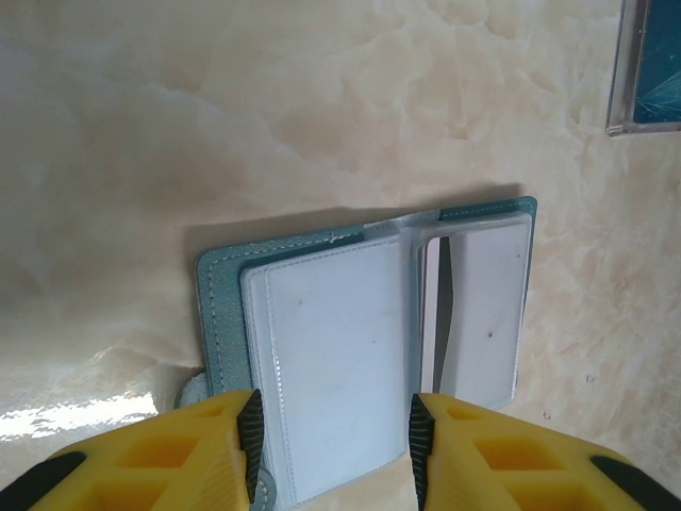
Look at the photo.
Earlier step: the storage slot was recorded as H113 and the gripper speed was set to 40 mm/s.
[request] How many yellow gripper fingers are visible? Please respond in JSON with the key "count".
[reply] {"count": 2}
[request] Camera-to-spot at pixel x=425, y=219 range in centimeters? Roughly is fine. Use a full sentence.
[reply] The z-distance from the camera to the spot at pixel x=425, y=219 is 17 cm.
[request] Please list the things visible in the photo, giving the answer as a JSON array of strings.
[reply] ["open card holder", "yellow and black gripper fingers", "blue object with a clear edge", "marbled surface"]
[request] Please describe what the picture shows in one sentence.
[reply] An open teal card holder with clear plastic sleeves lies on a beige marbled surface between two yellow gripper fingers, with part of a blue, clear-edged object in the upper right corner.
[request] Find the real distance, not the image one, between the spot at pixel x=461, y=52 and the opened card holder at x=341, y=351. In centimeters, please. Roughly is fine. Use a full sentence.
[reply] The Euclidean distance from the spot at pixel x=461, y=52 to the opened card holder at x=341, y=351 measures 12 cm.
[request] which is deeper the spot at pixel x=271, y=155 or the spot at pixel x=33, y=143
Use a full sentence.
[reply] Of the spot at pixel x=271, y=155 and the spot at pixel x=33, y=143, the camera is farther from the spot at pixel x=271, y=155.
[request] Does the spot at pixel x=250, y=306 or the opened card holder at x=341, y=351 sit farther from the camera? Use a full sentence.
[reply] Ranking the spot at pixel x=250, y=306 and the opened card holder at x=341, y=351 by depth, the farther comes out as the opened card holder at x=341, y=351.
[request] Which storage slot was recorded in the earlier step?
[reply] Storage slot H113.
